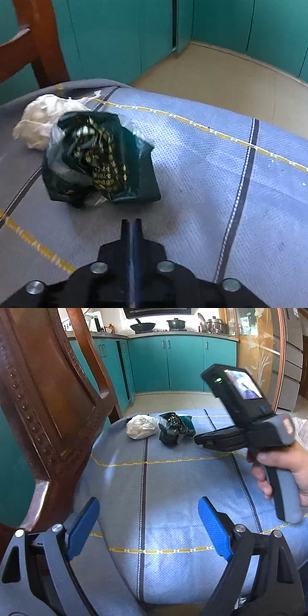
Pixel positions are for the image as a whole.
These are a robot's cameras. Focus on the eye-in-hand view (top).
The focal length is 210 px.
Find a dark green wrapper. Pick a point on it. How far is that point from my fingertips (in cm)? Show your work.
Where the fingertips would meet: at (134, 230), depth ≈ 12.9 cm
Dark green wrapper: at (101, 160), depth ≈ 12.4 cm
Ahead = object depth − fingertip depth = 12.4 − 12.9 = -0.5 cm
Right of the fingertips ≈ -2.0 cm
Down from the fingertips ≈ -4.4 cm
Total distance = √(ahead² + right² + down²) = √((-0.5)² + (-2.0)² + (-4.4)²) = 4.9 cm
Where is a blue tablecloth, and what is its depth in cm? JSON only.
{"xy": [271, 197], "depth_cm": 13.7}
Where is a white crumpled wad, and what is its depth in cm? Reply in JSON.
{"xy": [39, 119], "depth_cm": 17.0}
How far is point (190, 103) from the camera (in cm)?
21.1
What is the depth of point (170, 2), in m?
0.865
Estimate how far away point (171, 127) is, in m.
0.191
